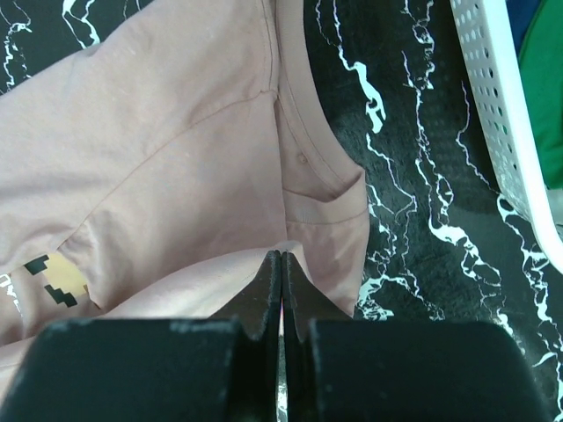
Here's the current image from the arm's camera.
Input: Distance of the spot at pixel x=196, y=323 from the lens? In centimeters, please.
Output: 3.4 cm
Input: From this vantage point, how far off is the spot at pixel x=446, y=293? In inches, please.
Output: 11.7 in
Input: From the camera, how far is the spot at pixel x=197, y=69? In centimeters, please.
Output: 25.1 cm
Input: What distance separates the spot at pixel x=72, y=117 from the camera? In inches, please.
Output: 10.4 in
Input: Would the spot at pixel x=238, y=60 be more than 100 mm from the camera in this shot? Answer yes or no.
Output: Yes
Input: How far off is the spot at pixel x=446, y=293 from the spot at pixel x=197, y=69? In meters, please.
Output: 0.273 m
